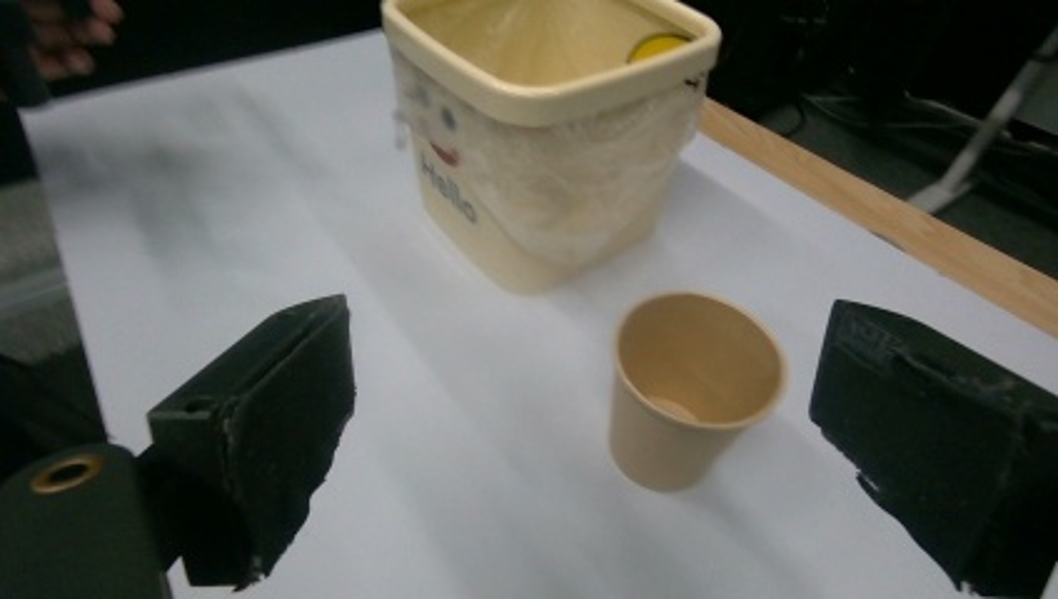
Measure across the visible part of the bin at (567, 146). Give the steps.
Real size ≈ 17.5 cm
Edge pixels: (412, 146), (682, 146)
Apparent size = 682 − 412 = 270 px
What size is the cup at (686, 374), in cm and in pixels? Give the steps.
Real size ≈ 8.9 cm
Edge pixels: (612, 445), (747, 316)
Apparent size = √((747 − 612)² + (445 − 316)²) = 187 px
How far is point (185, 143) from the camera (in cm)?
46.6
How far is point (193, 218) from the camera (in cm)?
40.1
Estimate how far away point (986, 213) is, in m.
1.462
